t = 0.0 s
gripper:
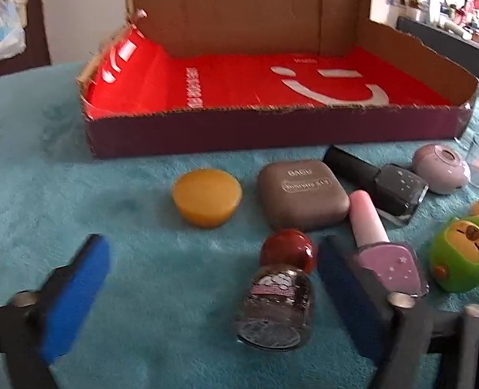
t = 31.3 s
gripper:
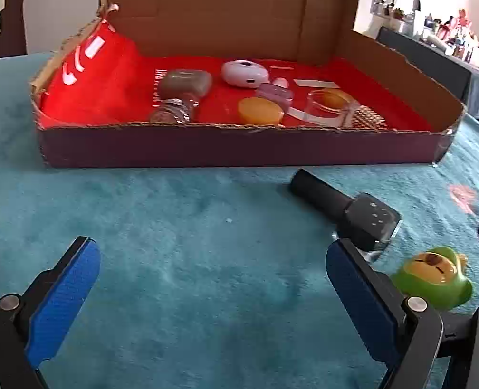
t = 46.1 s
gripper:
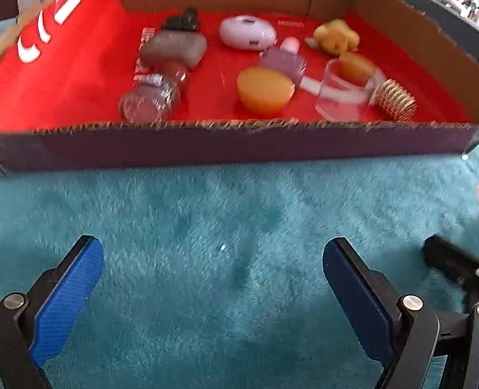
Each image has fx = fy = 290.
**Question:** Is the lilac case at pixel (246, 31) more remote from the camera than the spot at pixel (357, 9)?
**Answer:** no

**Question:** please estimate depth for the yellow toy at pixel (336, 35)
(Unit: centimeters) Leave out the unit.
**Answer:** 25.0

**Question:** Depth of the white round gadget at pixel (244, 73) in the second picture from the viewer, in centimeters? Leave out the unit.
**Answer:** 29.3

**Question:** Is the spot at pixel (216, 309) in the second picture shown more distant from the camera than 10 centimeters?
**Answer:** yes

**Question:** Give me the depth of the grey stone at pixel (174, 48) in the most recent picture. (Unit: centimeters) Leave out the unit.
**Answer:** 19.9

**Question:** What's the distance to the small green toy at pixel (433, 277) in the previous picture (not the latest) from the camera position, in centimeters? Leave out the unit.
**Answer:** 11.7

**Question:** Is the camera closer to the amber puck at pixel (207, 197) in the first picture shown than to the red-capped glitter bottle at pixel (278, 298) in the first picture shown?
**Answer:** no

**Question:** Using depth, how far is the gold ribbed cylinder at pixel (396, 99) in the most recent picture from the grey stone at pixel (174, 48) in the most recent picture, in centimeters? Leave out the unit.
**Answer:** 17.9

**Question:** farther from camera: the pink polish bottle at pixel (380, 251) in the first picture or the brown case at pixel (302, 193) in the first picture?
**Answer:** brown case

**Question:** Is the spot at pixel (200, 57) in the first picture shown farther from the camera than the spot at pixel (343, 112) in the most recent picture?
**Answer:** yes

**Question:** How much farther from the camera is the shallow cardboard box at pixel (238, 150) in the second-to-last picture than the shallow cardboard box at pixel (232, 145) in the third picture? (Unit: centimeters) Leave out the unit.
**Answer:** 4.9

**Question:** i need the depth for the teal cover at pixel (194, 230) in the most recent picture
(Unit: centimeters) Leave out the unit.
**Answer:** 13.5

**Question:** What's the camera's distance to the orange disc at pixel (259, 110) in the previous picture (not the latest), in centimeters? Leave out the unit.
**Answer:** 23.3

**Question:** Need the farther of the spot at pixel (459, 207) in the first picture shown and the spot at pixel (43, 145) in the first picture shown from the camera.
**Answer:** spot at pixel (43, 145) in the first picture shown

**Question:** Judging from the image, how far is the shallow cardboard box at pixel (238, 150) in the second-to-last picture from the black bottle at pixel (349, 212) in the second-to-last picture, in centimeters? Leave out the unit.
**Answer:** 8.0

